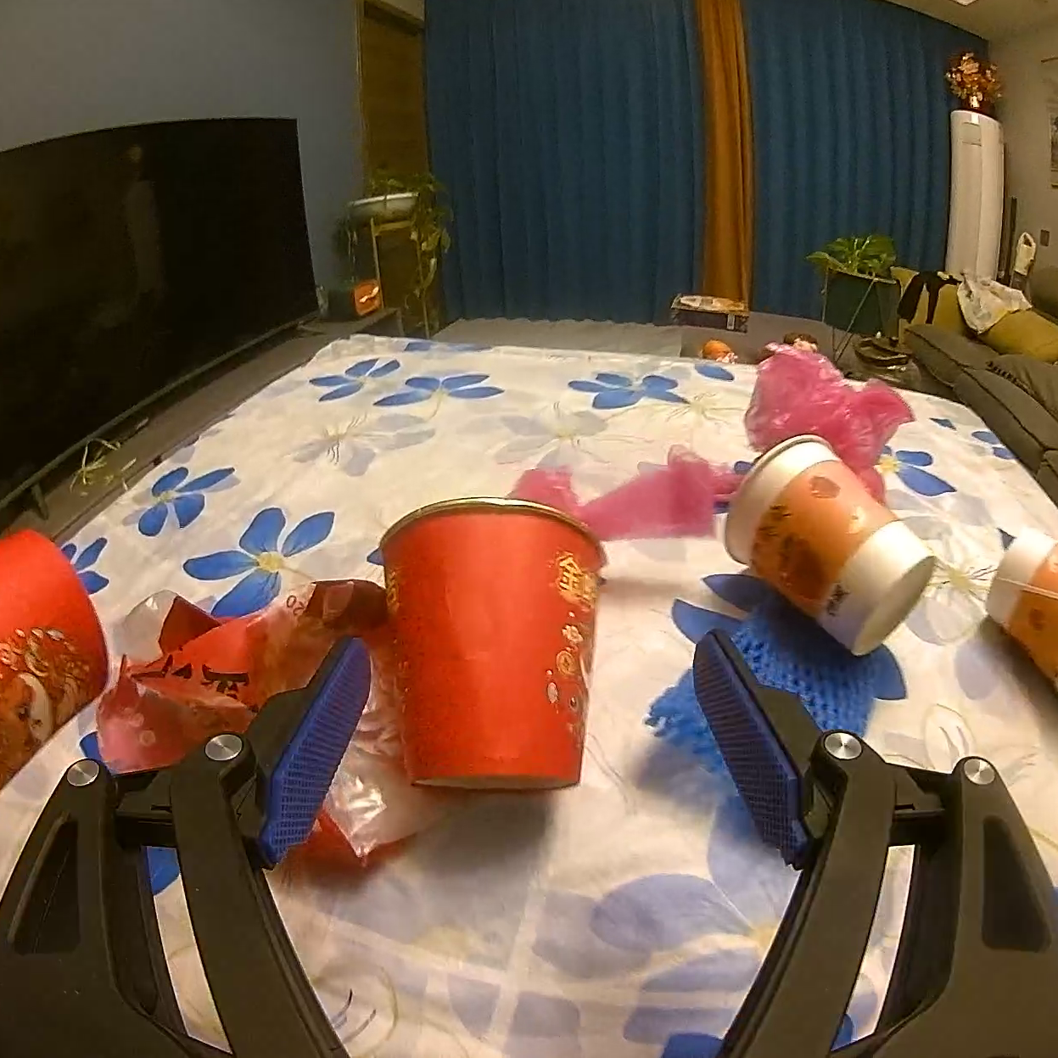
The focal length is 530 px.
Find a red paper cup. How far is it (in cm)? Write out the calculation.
Location: (491, 584)
Edge pixels: (397, 643), (593, 643)
Size in pixels = 593 - 397 = 196 px
True size ~ 5.4 cm
Distance = focal length * true size / size in pixels = 530 * 5.4 / 196 = 14.6 cm
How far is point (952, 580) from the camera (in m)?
0.219
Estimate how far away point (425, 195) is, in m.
2.001
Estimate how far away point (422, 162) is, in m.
2.685
